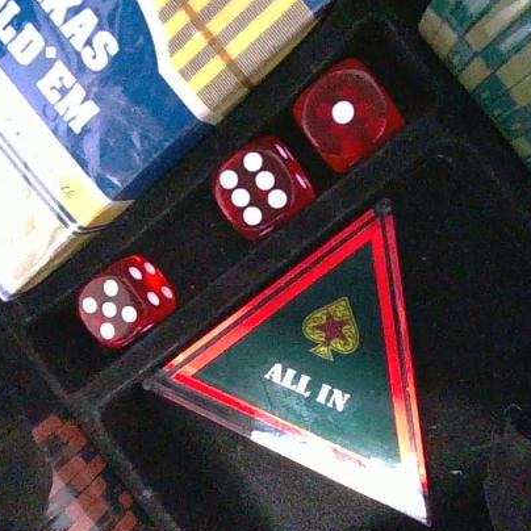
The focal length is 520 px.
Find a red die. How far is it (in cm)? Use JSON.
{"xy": [347, 115], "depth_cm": 9.3}
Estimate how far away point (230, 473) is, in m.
0.126
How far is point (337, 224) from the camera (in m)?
0.101
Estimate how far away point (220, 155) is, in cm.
10.4
